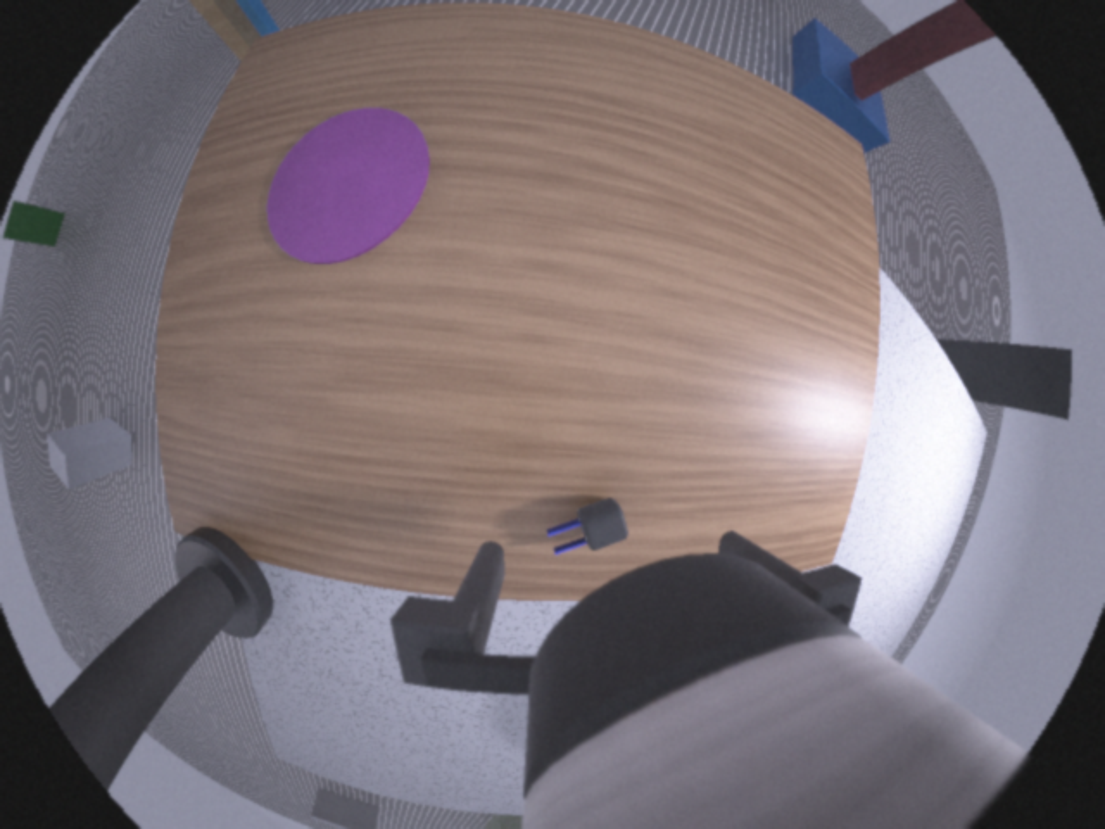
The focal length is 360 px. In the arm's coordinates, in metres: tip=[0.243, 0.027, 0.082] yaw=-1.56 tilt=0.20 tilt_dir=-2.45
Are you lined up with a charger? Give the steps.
Charger: pixel (596, 525)
Where the gripper would land: (597, 528)
Error right in the picture ≈ -0.001 m
Error up in the picture ≈ 0.002 m
Picture right, in the arm's axes = (cos(yaw), sin(yaw)) = (cos(-1.56), sin(-1.56)) = (0.011, -1.000)
Picture up, in the arm's axes = (-sin(yaw), cos(yaw)) = (1.000, 0.011)
Move = error right * picture right + error up * picture up = -0.001 * (0.011, -1.000) + 0.002 * (1.000, 0.011) = (0.002, 0.001) m
New position = tip + move = (0.243, 0.027) + (0.002, 0.001) = (0.245, 0.028) m
Distance to move = sqrt(0.002^2 + 0.001^2) = 0.002 m
Lined up (within 0.02 m)? 0.002 < 0.02, so yes
